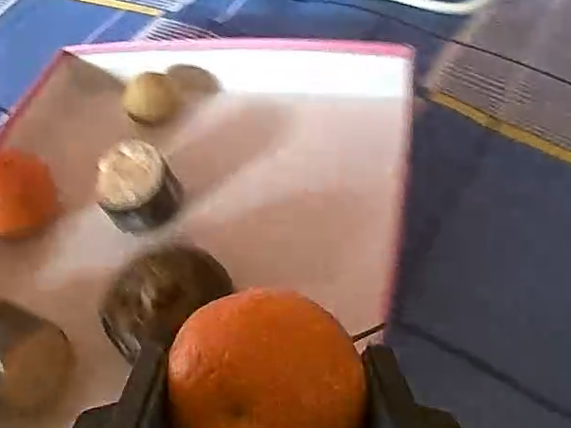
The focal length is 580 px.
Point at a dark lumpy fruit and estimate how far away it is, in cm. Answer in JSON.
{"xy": [148, 301], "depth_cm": 18.7}
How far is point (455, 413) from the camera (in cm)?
17.6
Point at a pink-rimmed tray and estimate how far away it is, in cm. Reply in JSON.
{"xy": [285, 147], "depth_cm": 25.5}
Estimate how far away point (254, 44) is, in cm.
26.7
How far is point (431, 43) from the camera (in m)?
0.289
